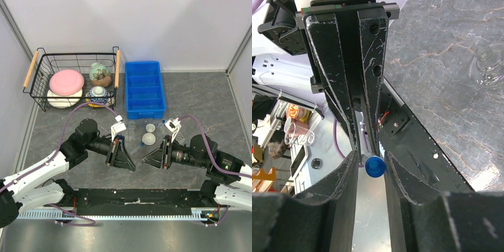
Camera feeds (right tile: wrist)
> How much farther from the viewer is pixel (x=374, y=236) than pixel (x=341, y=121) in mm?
Something like 267 millimetres.
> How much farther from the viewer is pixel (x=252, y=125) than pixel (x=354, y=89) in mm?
Something like 1045 millimetres.
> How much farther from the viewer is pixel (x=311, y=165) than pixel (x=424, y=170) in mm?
Something like 328 millimetres.
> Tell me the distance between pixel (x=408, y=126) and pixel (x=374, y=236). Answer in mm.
About 268 millimetres.
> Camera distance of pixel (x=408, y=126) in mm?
Estimated at 489 millimetres.
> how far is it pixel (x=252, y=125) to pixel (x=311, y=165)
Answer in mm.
That's roughly 726 millimetres.
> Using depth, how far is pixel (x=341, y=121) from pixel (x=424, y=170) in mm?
I'd say 276 millimetres.
